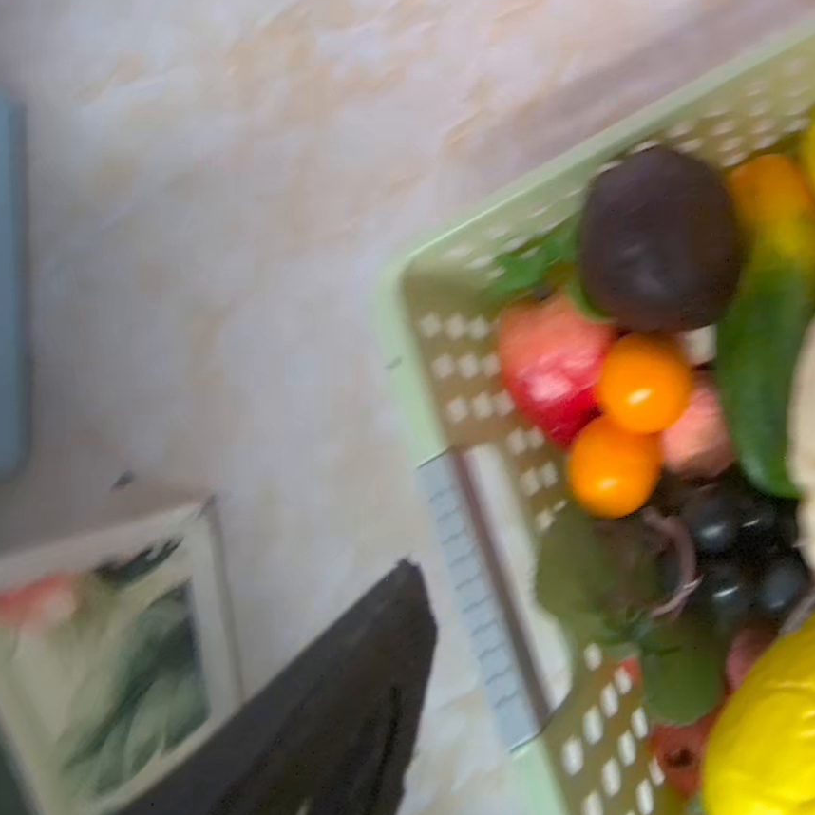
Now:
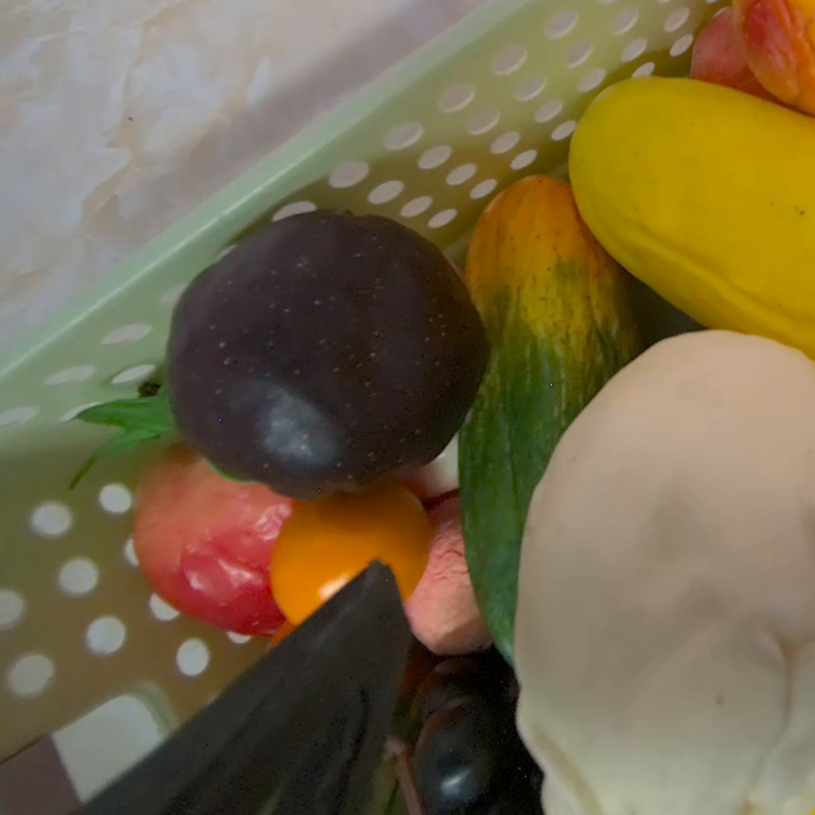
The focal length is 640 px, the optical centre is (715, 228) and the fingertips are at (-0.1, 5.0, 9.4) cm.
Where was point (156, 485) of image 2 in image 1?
[514, 319]
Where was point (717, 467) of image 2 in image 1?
out of view
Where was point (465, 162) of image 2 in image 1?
[737, 136]
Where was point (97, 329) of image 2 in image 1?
[523, 203]
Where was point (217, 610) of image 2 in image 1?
[539, 410]
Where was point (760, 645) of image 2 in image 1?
out of view
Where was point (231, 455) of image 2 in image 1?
[612, 287]
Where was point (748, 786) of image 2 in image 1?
out of view
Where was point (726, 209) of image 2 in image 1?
out of view
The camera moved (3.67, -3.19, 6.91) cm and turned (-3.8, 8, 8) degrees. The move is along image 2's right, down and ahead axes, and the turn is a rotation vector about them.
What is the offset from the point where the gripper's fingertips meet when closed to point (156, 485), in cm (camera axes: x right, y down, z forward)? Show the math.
In image 1: (514, 319)
Lens distortion: small
With the camera's turn undone = (514, 319) rotated by (3.8, -8, -8) degrees = (426, 315)
Parallax in x = 426 - 156 = 270 px
Pixels from centre = 426 - 715 = -289 px
Depth = (focal length × move right - pixels from centre × move ahead) / parallax = (640 × 3.67 - (-289) × 6.91) / 270 = (2348.8 - (-1996.99)) / 270 = 4345.79 / 270 = 16.1 cm
Right of the camera ≈ -14.1 cm
Down from the camera ≈ 6.1 cm
Offset = (right, down, depth) - fingertips = (-14.1, 6.1, 16.1) - (-0.1, 5.0, 9.4) = (-14.0, 1.1, 6.7) cm
Would the fingertips close on that exact spot? no
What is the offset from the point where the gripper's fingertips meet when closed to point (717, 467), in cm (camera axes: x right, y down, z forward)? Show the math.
In image 1: out of view, so can't triangulate
Estimated depth ≈ 9.9 cm
Right of the camera ≈ 0.0 cm
Down from the camera ≈ 3.5 cm
Offset = (right, down, depth) - fingertips = (0.0, 3.5, 9.9) - (-0.1, 5.0, 9.4) = (0.1, -1.5, 0.5) cm
Would the fingertips close on that exact spot? maybe
